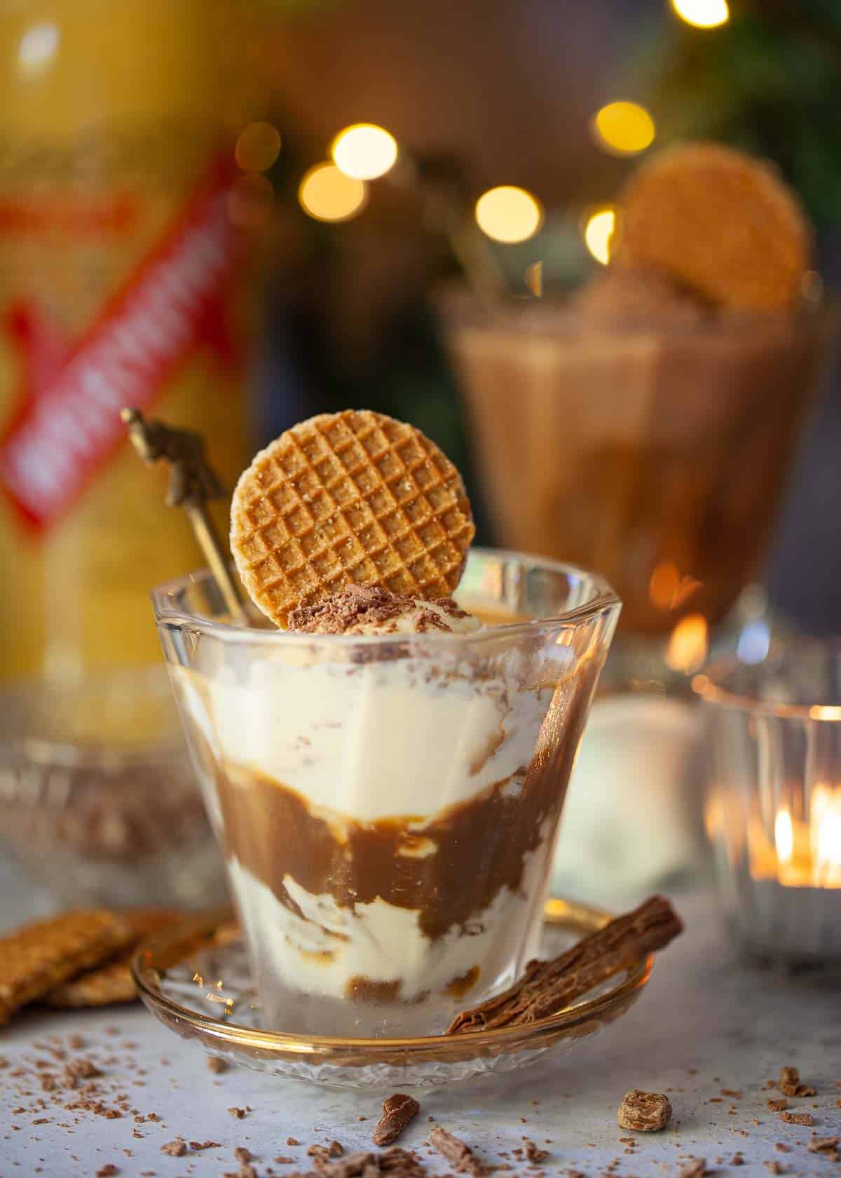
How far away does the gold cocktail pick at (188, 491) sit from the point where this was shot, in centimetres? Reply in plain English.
The distance from the camera to the gold cocktail pick at (188, 491) is 43.7 centimetres.
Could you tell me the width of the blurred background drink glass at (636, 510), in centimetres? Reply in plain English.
The real-world width of the blurred background drink glass at (636, 510) is close to 7.4 centimetres.
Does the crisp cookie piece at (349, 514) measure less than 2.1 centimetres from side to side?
no
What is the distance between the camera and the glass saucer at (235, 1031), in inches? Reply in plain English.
In camera coordinates, the glass saucer at (235, 1031) has a depth of 15.1 inches.
